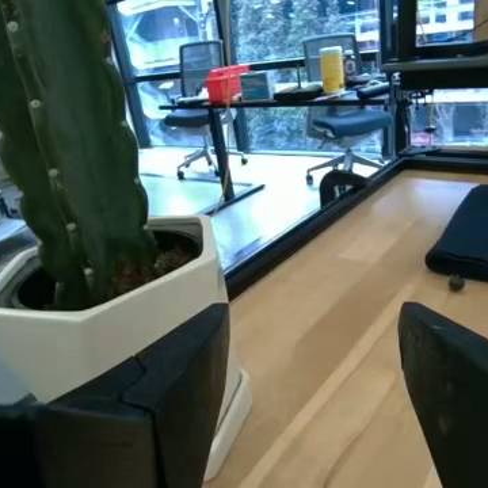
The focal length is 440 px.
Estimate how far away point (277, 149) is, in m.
3.804
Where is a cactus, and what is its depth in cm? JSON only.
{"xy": [37, 41], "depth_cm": 19.3}
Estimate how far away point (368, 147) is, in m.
3.316
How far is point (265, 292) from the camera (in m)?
0.470
